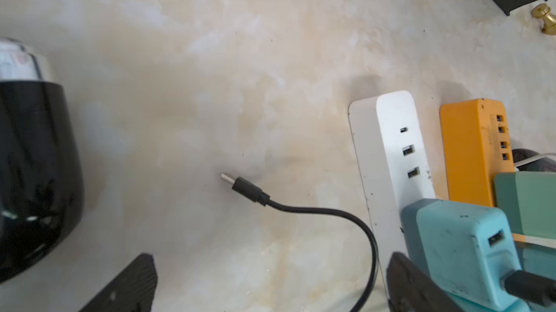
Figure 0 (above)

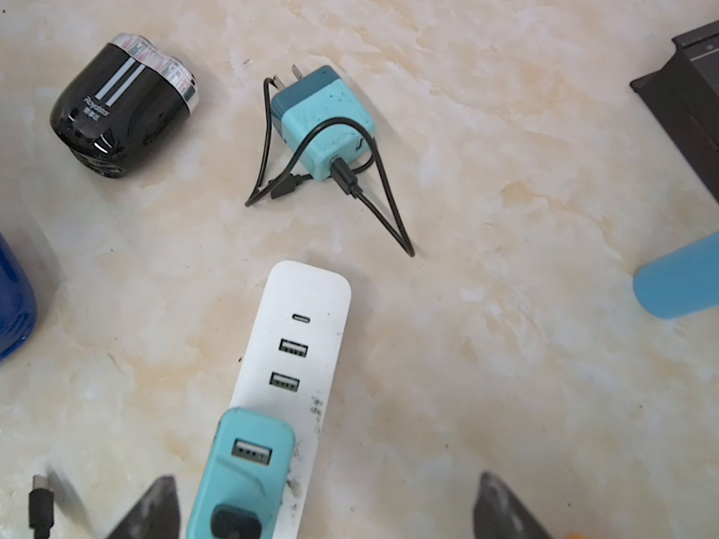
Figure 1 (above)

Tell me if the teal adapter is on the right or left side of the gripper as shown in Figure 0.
right
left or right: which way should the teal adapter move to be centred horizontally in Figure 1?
right
